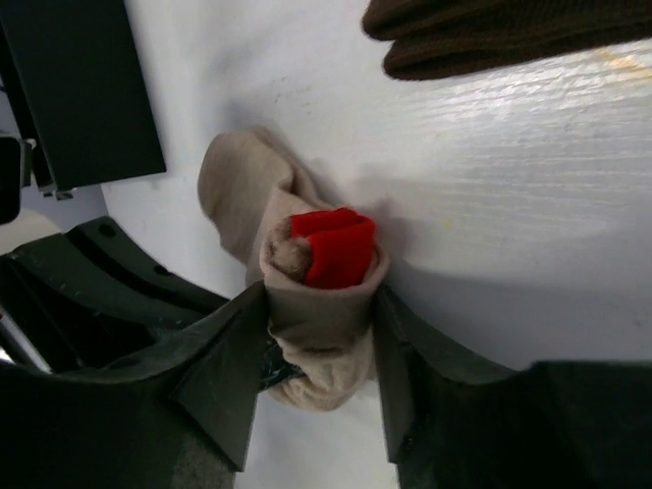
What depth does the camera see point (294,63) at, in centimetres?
15 cm
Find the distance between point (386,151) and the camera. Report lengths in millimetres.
129 mm
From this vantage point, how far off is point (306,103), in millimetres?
155 mm
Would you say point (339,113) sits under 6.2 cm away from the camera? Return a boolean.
false
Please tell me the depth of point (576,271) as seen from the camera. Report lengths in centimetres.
9 cm
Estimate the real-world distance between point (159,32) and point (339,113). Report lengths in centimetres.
18 cm
